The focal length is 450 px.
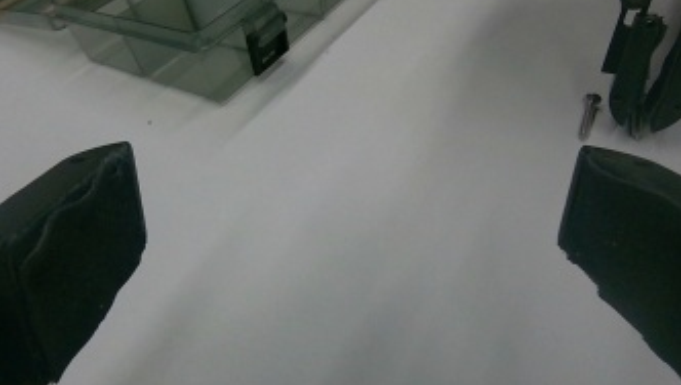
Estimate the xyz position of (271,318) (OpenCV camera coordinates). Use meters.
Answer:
(-0.023, 0.041, 0.147)

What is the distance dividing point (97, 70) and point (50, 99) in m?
0.033

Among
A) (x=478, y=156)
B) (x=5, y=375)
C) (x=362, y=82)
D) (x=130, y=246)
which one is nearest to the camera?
(x=5, y=375)

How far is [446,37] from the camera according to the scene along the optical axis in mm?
247

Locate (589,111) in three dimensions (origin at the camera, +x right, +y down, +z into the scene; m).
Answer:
(0.105, -0.034, 0.192)

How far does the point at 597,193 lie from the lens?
0.079 m

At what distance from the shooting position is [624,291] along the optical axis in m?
0.077

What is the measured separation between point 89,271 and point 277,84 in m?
0.180

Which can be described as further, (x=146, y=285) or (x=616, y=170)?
(x=146, y=285)

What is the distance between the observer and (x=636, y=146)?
17.9cm

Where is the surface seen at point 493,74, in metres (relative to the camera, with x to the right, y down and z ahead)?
(0.075, -0.058, 0.221)

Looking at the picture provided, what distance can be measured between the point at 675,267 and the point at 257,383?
0.358 feet

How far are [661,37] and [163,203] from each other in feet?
0.664

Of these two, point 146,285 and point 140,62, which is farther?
point 140,62

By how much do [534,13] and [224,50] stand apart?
17.4 centimetres

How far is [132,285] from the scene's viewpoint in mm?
161

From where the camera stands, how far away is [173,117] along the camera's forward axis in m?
0.229

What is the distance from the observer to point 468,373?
5.08 inches

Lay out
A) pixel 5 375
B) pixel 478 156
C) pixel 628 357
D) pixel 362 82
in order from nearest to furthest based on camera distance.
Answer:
pixel 5 375 → pixel 628 357 → pixel 478 156 → pixel 362 82

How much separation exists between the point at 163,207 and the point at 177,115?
64mm

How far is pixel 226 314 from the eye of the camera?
14.9cm

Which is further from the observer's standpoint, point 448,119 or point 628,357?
point 448,119

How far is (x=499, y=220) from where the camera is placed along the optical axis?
163 mm
